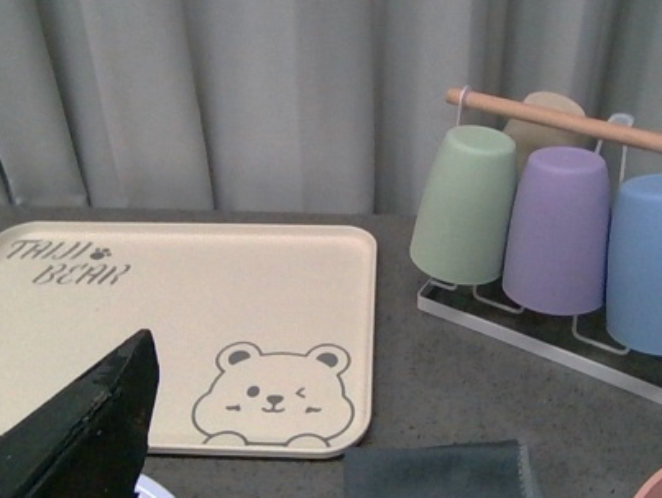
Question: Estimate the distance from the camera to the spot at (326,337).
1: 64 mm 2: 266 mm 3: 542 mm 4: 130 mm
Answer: 3

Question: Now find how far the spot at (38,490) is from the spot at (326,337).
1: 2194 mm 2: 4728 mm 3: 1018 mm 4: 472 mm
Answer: 4

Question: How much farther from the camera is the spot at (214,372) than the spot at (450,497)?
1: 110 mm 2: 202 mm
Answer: 1

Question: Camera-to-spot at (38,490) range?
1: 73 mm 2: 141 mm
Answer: 1

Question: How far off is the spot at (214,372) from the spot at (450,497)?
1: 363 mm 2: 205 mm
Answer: 2

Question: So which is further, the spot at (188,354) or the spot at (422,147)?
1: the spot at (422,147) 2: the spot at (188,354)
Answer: 1

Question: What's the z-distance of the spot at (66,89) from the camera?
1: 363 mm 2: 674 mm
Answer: 2

